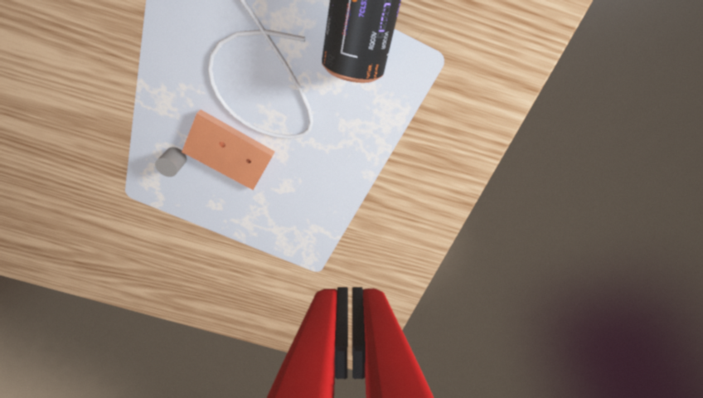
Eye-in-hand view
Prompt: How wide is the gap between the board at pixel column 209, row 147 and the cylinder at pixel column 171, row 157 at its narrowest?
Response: about 0.7 centimeters

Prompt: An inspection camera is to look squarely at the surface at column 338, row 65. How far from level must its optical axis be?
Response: about 69 degrees

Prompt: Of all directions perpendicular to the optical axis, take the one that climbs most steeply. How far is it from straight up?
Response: about 52 degrees

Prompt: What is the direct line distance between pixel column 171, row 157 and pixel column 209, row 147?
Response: about 4.3 centimeters

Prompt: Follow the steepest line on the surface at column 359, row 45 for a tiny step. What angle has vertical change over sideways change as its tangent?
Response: about 7 degrees

